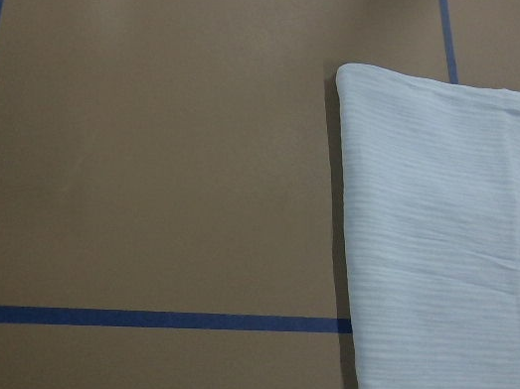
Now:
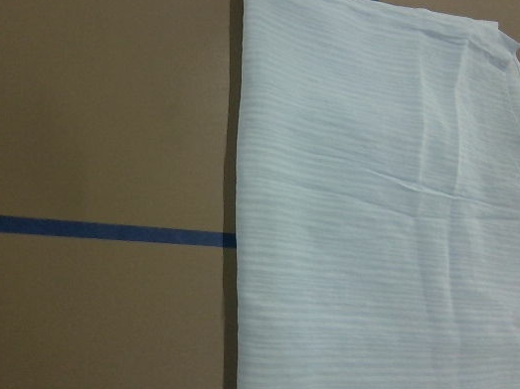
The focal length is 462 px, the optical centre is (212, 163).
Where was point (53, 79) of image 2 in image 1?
[183, 183]
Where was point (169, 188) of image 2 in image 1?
[289, 279]
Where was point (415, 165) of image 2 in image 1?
[511, 243]
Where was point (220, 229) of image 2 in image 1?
[334, 315]
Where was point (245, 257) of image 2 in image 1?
[363, 344]
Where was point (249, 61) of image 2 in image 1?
[350, 152]
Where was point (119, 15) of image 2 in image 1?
[235, 119]
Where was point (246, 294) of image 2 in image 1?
[366, 380]
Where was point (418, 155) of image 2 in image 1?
[513, 233]
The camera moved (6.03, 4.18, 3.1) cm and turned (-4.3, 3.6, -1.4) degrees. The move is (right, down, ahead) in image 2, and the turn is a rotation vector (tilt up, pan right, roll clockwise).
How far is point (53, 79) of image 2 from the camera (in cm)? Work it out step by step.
Match in image 1: (183, 183)
Lens distortion: small
With the camera's turn undone = (183, 183) rotated by (4.3, -3.6, 1.4) degrees = (154, 147)
Parallax in x = 154 - 53 = 101 px
Pixels from centre = 154 - 212 = -58 px
Depth = (focal length * move right - pixels from centre * move ahead) / parallax = (462 * 6.03 - (-58) * 3.1) / 101 = (2785.86 - (-179.8)) / 101 = 2965.66 / 101 = 29.4 cm
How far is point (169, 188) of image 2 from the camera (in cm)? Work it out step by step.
Match in image 1: (289, 279)
Lens distortion: small
With the camera's turn undone = (289, 279) rotated by (4.3, -3.6, 1.4) degrees = (256, 243)
Parallax in x = 256 - 169 = 87 px
Pixels from centre = 256 - 212 = 44 px
Depth = (focal length * move right - pixels from centre * move ahead) / parallax = (462 * 6.03 - 44 * 3.1) / 87 = (2785.86 - 136.4) / 87 = 2649.46 / 87 = 30.5 cm
